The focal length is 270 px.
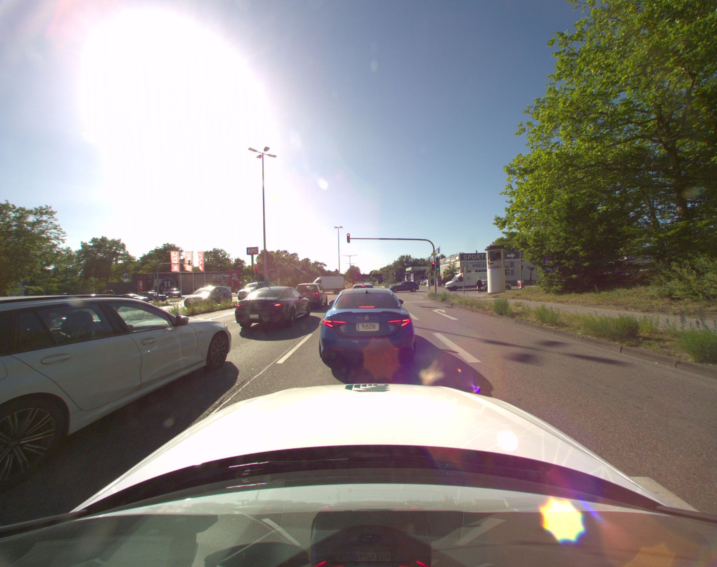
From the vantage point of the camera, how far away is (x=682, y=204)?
11647 mm

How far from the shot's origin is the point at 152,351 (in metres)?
3.38

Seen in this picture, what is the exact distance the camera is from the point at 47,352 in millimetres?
2374

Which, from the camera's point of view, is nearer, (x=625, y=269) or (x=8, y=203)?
(x=625, y=269)

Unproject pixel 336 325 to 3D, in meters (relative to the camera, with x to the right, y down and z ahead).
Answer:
(-0.47, 0.76, 4.71)

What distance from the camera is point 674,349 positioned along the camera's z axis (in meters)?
5.02

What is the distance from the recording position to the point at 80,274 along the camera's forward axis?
7265 centimetres

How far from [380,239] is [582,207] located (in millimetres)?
14458

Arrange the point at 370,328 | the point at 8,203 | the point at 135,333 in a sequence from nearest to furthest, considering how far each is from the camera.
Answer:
the point at 135,333 < the point at 370,328 < the point at 8,203

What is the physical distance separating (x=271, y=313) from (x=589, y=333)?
29.2ft

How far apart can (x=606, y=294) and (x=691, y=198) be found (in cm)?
473

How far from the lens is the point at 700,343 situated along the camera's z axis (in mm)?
4520

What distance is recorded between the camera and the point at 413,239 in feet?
81.3

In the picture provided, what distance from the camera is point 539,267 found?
643 inches

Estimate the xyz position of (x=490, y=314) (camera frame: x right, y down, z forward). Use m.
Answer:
(5.61, 1.43, 11.81)

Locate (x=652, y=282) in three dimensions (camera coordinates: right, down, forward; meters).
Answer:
(11.02, 0.01, 10.23)

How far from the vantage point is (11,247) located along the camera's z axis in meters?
20.1

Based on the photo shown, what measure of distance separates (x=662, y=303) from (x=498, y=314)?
5.27m

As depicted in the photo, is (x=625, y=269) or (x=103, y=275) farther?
(x=103, y=275)

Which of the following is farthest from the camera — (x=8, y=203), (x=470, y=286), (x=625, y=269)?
(x=470, y=286)

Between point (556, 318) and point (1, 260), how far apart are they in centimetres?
3252

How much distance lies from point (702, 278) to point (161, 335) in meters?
14.8
